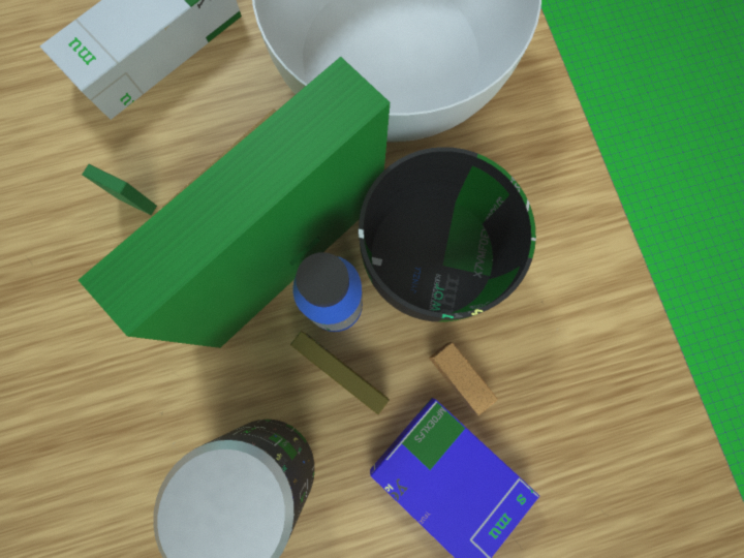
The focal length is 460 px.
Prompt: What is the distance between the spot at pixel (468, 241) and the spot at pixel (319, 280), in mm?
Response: Approx. 164 millimeters

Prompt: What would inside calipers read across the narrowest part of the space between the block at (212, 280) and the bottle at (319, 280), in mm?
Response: Approx. 16 millimeters

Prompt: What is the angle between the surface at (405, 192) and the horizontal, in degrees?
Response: Approx. 80°

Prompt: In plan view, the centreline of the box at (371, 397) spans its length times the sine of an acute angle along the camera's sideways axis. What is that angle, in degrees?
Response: Approx. 56°

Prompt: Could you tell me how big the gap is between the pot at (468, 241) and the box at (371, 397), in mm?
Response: Approx. 55 millimeters

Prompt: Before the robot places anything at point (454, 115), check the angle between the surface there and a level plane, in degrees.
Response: Approx. 86°

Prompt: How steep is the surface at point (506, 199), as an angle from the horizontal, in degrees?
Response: Approx. 88°

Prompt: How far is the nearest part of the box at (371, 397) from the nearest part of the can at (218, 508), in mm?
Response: Approx. 48 millimeters

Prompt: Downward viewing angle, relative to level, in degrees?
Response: Approx. 79°

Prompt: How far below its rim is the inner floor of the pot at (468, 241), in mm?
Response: Approx. 71 millimeters

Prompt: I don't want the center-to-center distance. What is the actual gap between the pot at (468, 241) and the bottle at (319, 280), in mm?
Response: Approx. 8 millimeters

